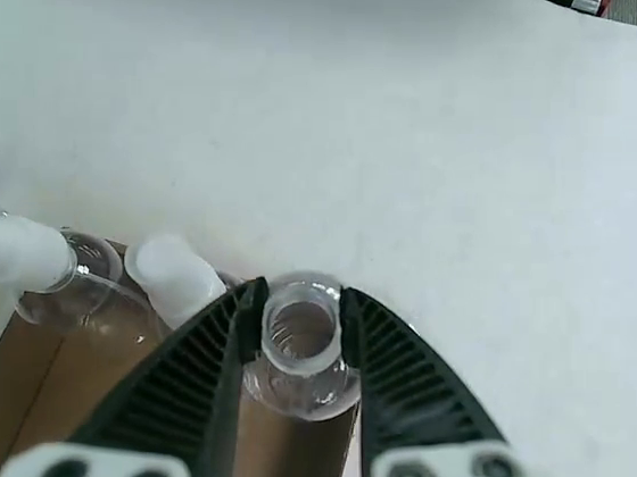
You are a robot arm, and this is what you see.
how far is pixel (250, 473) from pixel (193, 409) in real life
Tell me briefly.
From pixel (193, 409) to pixel (250, 473) it is 18.4 centimetres.
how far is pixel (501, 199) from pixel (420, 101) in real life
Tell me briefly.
From pixel (420, 101) to pixel (501, 199) it is 9.0 centimetres.
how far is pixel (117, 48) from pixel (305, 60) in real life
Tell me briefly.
From pixel (305, 60) to pixel (117, 48) it is 13.2 centimetres.
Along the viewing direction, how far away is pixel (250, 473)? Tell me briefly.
The depth of pixel (250, 473) is 25.6 centimetres.
